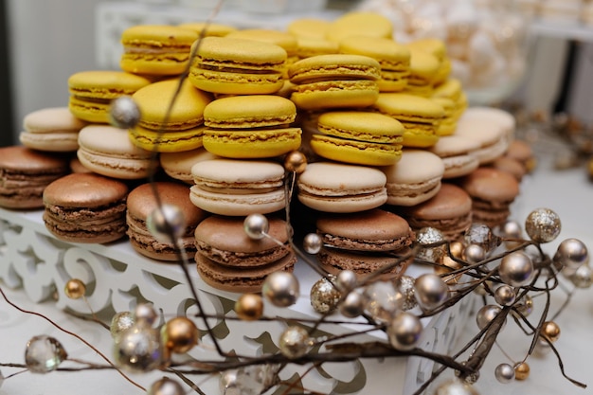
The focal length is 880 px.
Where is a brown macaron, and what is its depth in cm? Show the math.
Pixel: (240, 253)
Edge pixels: (197, 252), (295, 255)
Apparent span = sqrt((295 - 197)^2 + (255 - 252)^2) = 98 px
Physical span: about 4.7 cm
Depth = focal length * physical span / apparent span = 880 * 4.7 / 98 = 42.2 cm
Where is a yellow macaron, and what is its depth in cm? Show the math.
Pixel: (238, 66)
Edge pixels: (191, 64), (284, 68)
Apparent span = sqrt((284 - 191)^2 + (68 - 64)^2) = 93 px
Physical span: about 4.6 cm
Depth = focal length * physical span / apparent span = 880 * 4.6 / 93 = 43.5 cm
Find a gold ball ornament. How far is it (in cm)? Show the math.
Pixel: (179, 334)
Edge pixels: (161, 338), (199, 331)
Apparent span = sqrt((199 - 161)^2 + (338 - 331)^2) = 39 px
Physical span: about 1.6 cm
Depth = focal length * physical span / apparent span = 880 * 1.6 / 39 = 36.1 cm
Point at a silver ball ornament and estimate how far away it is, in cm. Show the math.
Pixel: (138, 350)
Edge pixels: (114, 359), (160, 340)
Apparent span = sqrt((160 - 114)^2 + (359 - 340)^2) = 50 px
Physical span: about 2.0 cm
Depth = focal length * physical span / apparent span = 880 * 2.0 / 50 = 35.2 cm
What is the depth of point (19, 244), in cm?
50.0
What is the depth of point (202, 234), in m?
0.419
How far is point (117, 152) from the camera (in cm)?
45.6
